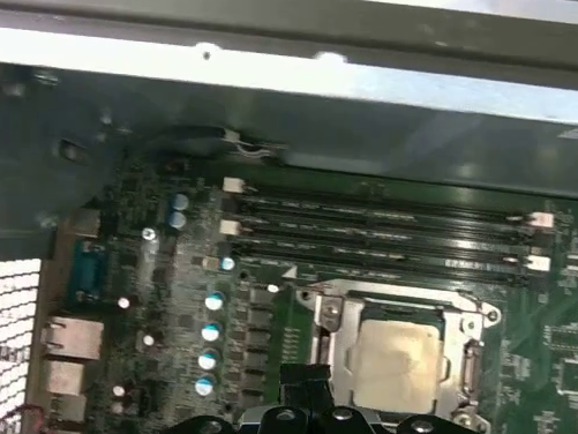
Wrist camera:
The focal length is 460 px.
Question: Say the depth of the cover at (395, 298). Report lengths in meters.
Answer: Its depth is about 0.229 m.

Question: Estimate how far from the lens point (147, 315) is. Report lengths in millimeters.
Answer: The depth is 229 mm.

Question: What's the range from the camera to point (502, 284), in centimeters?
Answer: Roughly 23.2 cm from the viewpoint.

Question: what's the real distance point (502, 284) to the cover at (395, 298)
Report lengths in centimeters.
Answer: They're about 5.5 cm apart.

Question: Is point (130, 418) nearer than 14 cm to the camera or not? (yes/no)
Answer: No

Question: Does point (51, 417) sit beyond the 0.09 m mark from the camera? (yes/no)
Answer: Yes

